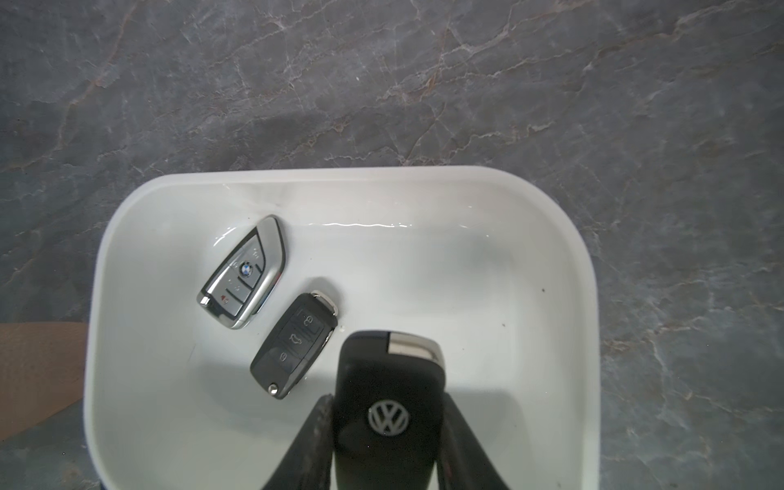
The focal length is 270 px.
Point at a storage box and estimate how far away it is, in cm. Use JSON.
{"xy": [339, 174], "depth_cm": 12.6}
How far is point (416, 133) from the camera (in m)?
0.187
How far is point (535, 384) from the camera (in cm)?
15.2
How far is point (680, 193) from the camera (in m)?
0.155
